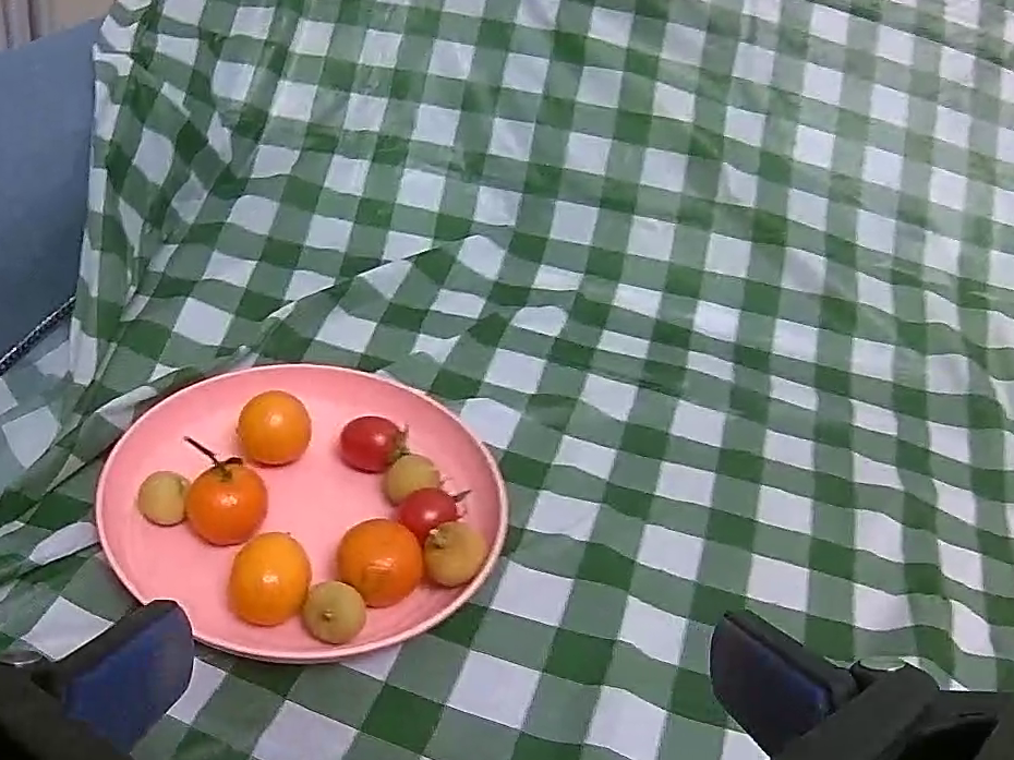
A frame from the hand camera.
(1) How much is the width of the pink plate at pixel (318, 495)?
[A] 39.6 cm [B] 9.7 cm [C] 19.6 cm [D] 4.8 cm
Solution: C
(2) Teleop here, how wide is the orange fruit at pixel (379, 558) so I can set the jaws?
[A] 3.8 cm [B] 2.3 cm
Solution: A
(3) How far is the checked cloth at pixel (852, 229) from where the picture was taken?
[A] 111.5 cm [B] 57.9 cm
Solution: B
